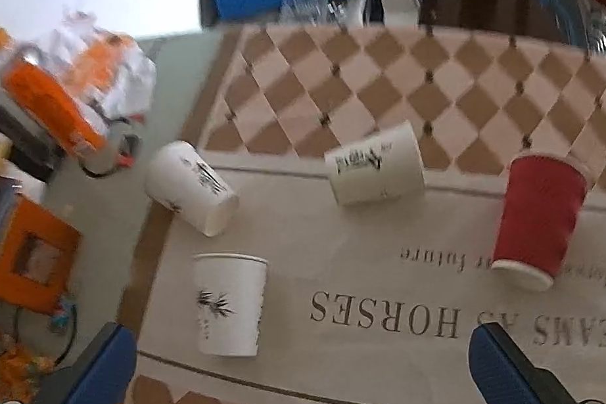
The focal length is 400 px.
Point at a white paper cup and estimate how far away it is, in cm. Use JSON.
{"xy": [230, 282], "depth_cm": 33.7}
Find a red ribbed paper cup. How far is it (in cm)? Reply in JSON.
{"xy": [547, 186], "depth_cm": 31.0}
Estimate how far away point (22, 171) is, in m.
0.448
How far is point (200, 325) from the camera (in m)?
0.338
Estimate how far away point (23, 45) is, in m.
0.365
